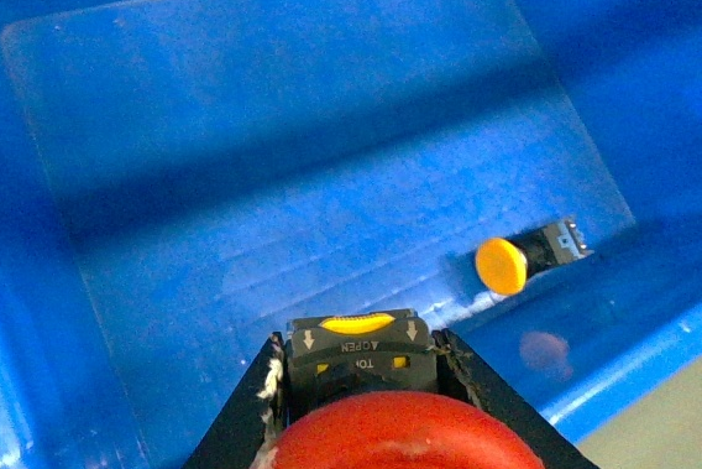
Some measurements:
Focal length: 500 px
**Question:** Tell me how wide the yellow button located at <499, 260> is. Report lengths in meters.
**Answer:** I'd estimate 0.034 meters.

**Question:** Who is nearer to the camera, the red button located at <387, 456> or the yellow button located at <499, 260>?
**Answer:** The red button is closer.

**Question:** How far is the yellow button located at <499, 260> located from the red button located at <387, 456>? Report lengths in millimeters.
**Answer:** 285 millimeters or so.

